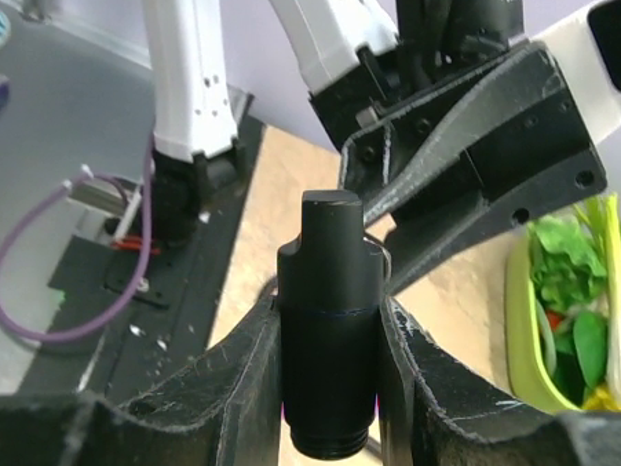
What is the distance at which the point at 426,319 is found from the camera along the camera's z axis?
725 mm

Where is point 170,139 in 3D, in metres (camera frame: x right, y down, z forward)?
(-0.126, -0.083, 0.494)

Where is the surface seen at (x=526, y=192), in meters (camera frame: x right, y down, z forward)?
(0.094, -0.018, 0.231)

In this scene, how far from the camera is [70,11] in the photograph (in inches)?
29.49

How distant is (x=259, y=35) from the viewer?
757 mm

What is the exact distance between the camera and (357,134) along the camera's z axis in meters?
0.265

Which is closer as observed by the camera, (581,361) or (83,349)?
(83,349)

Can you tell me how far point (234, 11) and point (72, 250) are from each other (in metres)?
0.387

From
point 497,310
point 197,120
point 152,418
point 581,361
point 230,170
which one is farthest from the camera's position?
point 497,310

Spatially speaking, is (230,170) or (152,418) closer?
(152,418)

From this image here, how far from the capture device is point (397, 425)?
96 mm

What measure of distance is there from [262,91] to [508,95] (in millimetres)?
642

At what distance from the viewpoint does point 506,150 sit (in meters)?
0.248

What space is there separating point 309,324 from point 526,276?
0.702 metres

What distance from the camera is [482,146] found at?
253 millimetres

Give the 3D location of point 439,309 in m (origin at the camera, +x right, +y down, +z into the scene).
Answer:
(0.180, 0.106, 0.746)

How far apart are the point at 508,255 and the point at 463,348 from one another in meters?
0.238

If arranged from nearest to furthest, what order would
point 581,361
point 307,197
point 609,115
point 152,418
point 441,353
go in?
point 152,418
point 441,353
point 307,197
point 609,115
point 581,361

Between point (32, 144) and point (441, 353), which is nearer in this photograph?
point (441, 353)

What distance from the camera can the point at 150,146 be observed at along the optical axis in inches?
20.23

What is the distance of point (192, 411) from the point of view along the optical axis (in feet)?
0.237

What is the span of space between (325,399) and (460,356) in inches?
24.79
